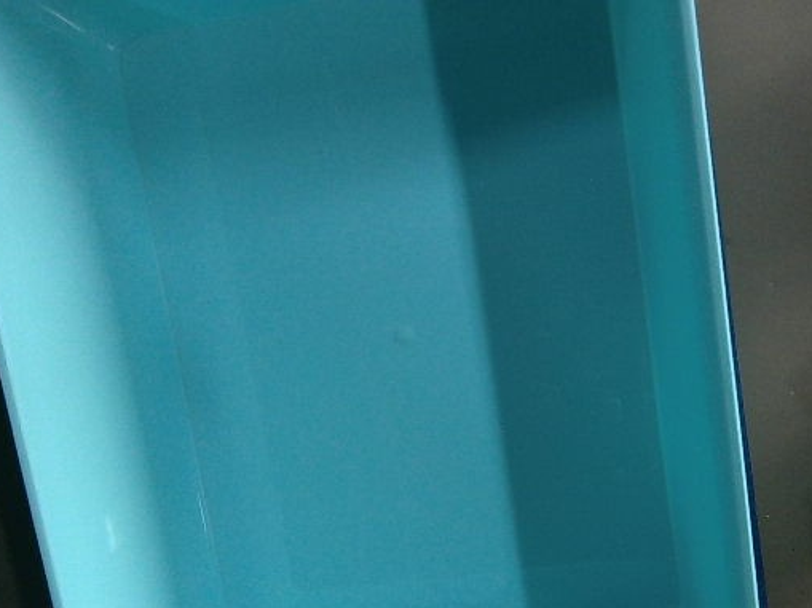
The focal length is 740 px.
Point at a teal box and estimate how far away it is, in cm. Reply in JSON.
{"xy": [354, 291], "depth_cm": 34.0}
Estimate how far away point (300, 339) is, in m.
0.345
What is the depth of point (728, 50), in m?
0.317
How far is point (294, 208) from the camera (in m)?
0.337
